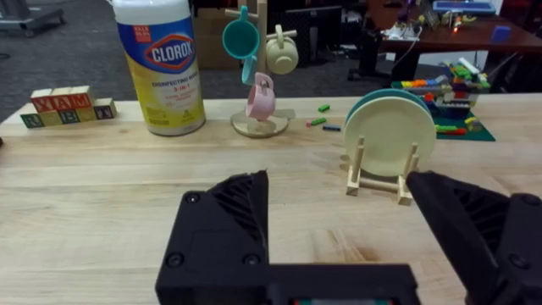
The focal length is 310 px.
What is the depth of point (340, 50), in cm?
345.0
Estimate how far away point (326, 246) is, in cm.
35.5
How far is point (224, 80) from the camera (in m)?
2.961
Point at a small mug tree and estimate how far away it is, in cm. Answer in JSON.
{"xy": [262, 69], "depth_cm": 50.6}
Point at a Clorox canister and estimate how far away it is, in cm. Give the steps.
Location: (159, 65)
Endpoints: (129, 69), (196, 60)
Size in pixels = sqrt((196 - 129)^2 + (69 - 60)^2) = 68 px
True size ≈ 10.5 cm
Depth = focal length * true size / size in pixels = 310 * 10.5 / 68 = 47.9 cm
